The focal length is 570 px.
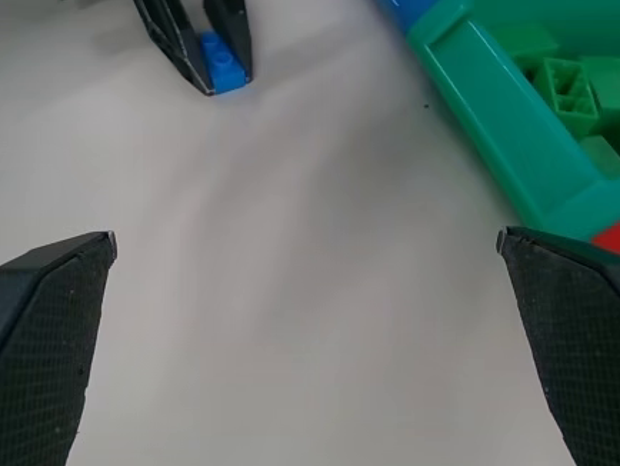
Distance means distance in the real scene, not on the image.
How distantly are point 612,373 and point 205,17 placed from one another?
0.271 m

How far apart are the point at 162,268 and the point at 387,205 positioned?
9.4 cm

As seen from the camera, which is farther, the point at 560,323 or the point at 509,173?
the point at 509,173

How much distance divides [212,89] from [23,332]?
0.208m

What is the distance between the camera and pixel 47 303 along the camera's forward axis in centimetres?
7.3

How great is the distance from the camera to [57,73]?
0.887 feet

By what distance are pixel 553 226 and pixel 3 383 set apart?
186 mm

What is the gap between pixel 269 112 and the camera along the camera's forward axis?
10.37 inches

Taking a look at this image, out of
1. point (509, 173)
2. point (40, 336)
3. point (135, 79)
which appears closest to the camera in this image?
point (40, 336)

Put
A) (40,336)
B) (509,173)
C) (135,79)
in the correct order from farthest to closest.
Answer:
(135,79)
(509,173)
(40,336)

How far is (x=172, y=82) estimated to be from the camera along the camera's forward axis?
0.887ft

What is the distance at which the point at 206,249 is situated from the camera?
21.9cm

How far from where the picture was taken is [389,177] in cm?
24.4

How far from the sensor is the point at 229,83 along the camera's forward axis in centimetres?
26.3

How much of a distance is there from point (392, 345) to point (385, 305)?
16mm

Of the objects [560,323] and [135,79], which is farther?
[135,79]

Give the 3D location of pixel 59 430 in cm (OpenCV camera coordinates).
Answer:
(-3.4, 2.7, 7.6)

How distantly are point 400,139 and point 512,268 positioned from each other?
161 mm

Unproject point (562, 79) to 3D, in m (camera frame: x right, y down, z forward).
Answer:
(0.105, -0.064, 0.236)

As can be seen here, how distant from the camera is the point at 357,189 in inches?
9.44

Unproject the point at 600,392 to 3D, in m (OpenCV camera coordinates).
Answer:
(0.038, 0.021, 0.076)

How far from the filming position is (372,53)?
0.960 ft

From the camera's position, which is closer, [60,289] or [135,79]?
[60,289]
